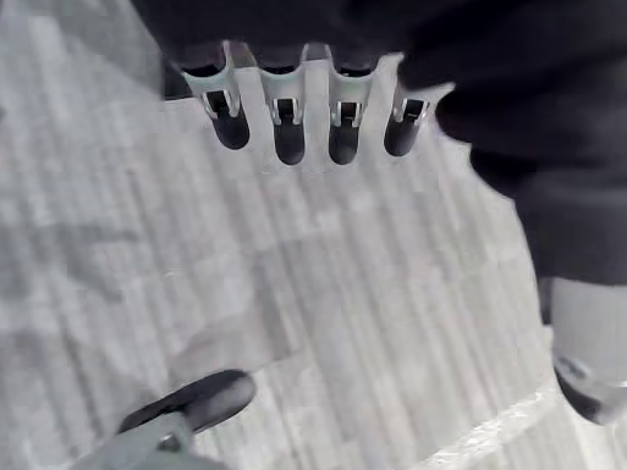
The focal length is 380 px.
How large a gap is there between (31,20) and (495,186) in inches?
29.10

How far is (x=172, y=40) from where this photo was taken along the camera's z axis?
0.305 feet

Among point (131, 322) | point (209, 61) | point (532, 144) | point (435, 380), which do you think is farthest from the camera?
point (435, 380)

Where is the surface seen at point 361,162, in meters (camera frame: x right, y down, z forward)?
(0.090, -0.135, 0.725)

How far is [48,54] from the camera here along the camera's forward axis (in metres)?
0.579

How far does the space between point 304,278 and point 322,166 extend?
0.676ft

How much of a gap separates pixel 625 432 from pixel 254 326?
0.863m

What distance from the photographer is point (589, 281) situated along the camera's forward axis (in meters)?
0.071

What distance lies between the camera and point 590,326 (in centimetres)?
7.5

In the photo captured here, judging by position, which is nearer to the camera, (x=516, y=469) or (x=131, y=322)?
(x=131, y=322)

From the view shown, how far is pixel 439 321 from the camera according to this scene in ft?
2.360

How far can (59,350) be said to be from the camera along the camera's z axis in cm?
51.8

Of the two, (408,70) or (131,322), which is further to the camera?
(131,322)

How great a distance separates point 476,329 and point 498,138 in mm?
762

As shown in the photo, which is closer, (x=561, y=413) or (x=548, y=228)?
(x=548, y=228)

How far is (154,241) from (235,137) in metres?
0.453

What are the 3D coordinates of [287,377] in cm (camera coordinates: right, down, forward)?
(-4.1, 23.2, 60.9)

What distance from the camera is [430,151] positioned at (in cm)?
78.5

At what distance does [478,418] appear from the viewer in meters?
0.711

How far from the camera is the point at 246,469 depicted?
1.851ft

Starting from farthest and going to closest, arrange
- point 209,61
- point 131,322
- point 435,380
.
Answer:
1. point 435,380
2. point 131,322
3. point 209,61

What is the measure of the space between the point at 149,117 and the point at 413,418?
2.201 ft

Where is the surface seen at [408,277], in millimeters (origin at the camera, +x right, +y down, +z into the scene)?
(179, 81, 715)
